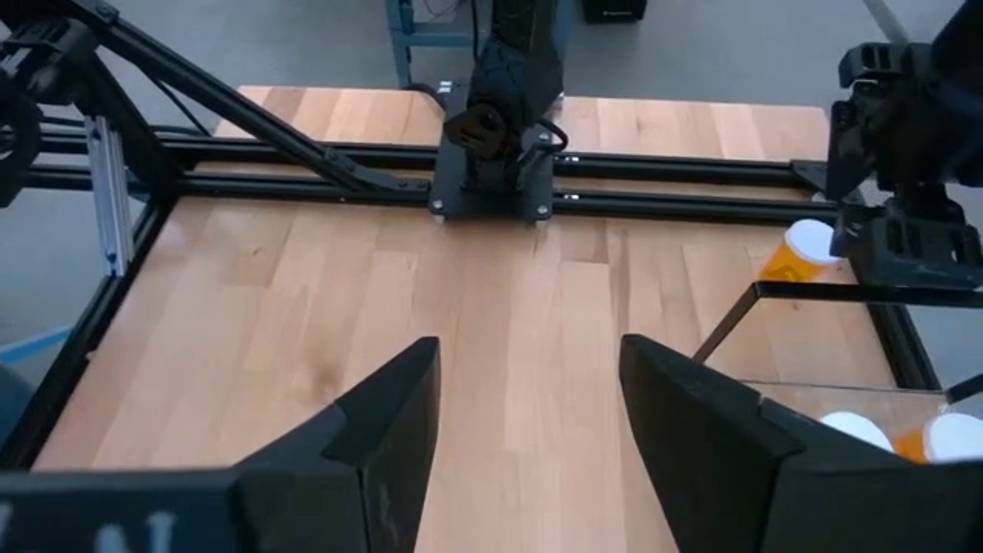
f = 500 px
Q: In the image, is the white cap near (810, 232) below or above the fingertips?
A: above
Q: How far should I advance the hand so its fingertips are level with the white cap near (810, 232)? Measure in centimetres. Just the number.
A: 31.6
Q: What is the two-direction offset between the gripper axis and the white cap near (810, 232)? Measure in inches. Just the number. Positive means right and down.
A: 10.6, 2.5
